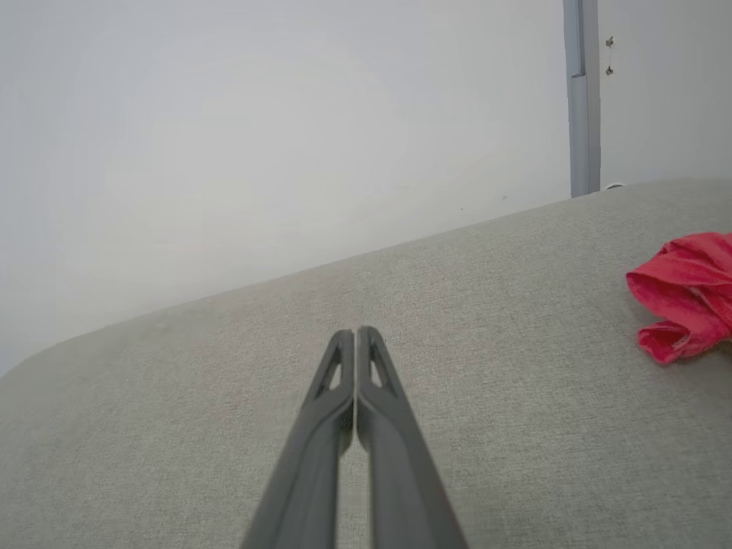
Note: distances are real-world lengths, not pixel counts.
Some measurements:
Measure how far the spot at (193, 342) and the spot at (197, 69) are from each other. A rough figure will do. -> About 39 cm
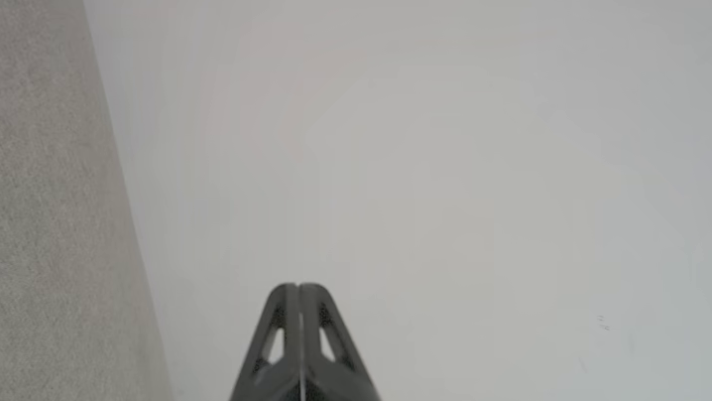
Measure how far the spot at (635, 17) and the spot at (315, 239) are from each other. A rough figure will do. -> About 44 cm
